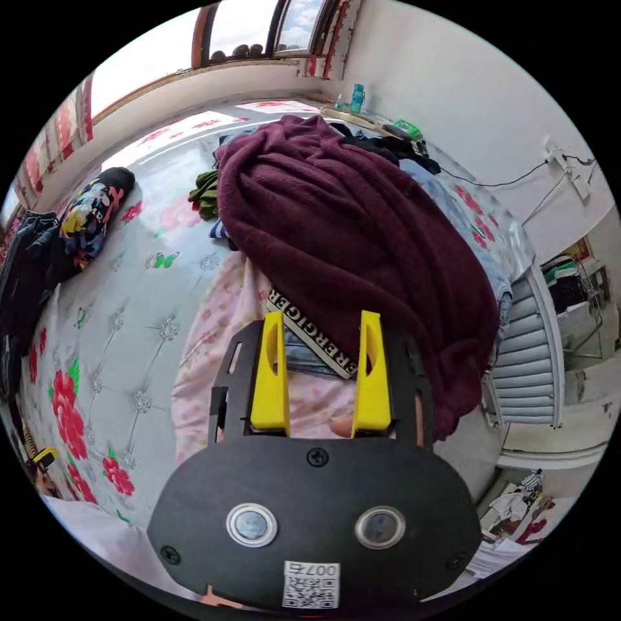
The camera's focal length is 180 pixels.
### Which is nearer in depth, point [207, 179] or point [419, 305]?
point [419, 305]

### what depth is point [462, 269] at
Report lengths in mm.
202

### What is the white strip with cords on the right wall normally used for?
supplying power to plugged-in devices

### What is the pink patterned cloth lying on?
the pale floral surface

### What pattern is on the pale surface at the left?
red flowers with green leaves

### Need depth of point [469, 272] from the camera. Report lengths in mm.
201

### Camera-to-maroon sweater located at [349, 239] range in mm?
217

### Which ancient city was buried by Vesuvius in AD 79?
Pompeii

